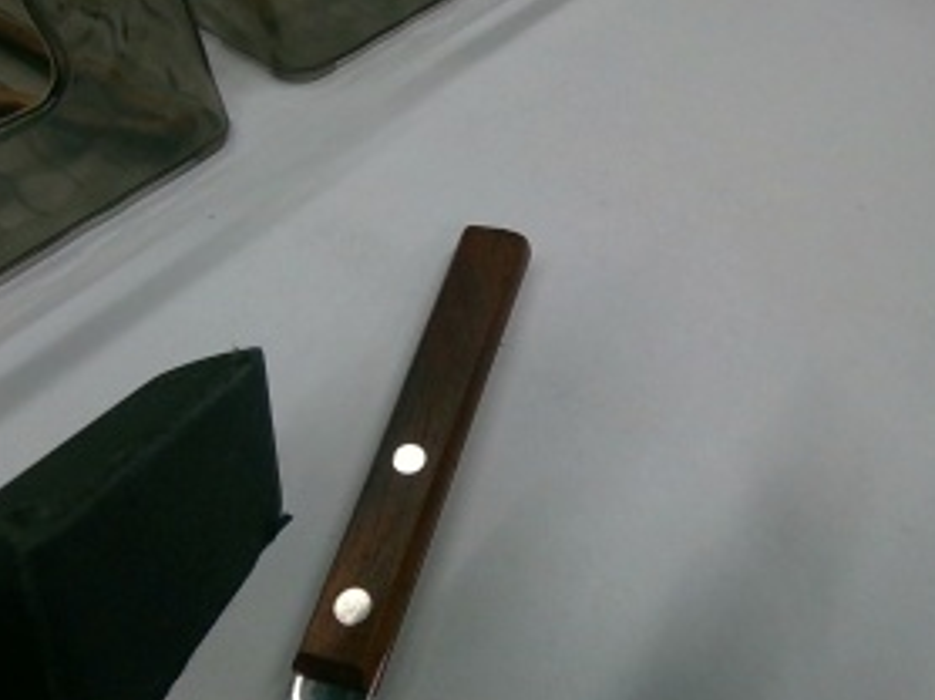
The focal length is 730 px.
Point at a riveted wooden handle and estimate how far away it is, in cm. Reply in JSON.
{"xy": [354, 624], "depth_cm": 11.6}
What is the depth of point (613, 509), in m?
0.14
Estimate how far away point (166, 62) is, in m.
0.17
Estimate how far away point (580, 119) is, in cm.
20.8
